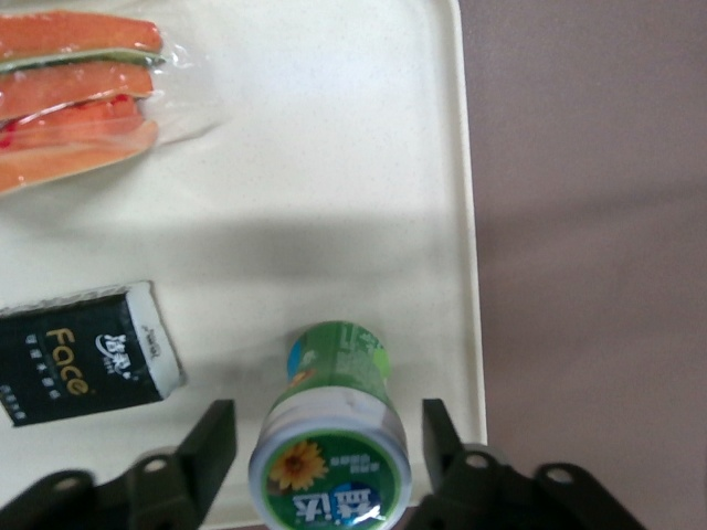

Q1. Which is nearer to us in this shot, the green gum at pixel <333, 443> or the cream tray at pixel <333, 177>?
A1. The green gum

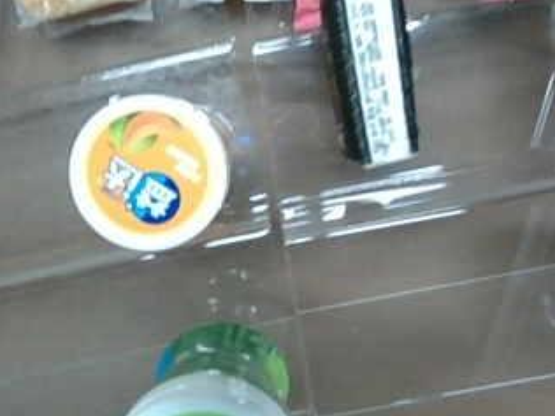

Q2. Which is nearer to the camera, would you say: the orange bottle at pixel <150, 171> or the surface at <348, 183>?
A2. The orange bottle at pixel <150, 171>

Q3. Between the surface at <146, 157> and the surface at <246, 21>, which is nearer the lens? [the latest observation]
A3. The surface at <146, 157>

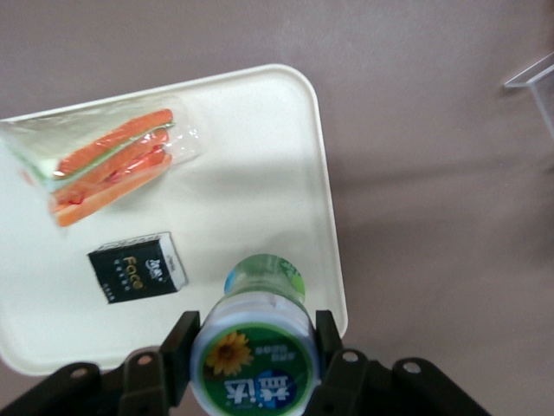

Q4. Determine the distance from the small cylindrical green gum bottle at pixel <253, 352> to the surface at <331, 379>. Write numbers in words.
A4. Two inches

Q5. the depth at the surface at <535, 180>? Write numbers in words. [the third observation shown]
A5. Eleven inches

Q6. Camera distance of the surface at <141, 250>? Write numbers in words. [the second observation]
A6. Nine inches

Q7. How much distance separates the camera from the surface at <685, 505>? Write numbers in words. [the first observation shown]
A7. Ten inches

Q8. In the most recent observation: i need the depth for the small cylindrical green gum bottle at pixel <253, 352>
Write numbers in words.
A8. Five inches

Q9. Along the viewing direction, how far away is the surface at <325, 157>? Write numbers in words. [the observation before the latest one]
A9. Sixteen inches

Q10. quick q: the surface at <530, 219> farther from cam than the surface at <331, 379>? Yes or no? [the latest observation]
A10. Yes

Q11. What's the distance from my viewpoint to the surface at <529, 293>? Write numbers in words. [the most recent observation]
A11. Twelve inches

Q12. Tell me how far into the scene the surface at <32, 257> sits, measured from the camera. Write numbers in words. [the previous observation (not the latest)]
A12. Sixteen inches

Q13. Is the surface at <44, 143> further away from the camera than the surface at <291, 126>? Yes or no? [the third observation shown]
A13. No

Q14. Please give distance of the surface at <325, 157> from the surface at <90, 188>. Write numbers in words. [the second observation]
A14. Eight inches

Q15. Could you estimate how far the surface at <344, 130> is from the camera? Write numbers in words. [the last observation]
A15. Eleven inches

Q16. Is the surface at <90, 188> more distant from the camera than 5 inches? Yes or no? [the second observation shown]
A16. Yes

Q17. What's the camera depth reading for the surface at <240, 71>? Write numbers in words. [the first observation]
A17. Seven inches

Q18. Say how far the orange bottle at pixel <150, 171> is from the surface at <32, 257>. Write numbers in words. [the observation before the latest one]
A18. Eight inches

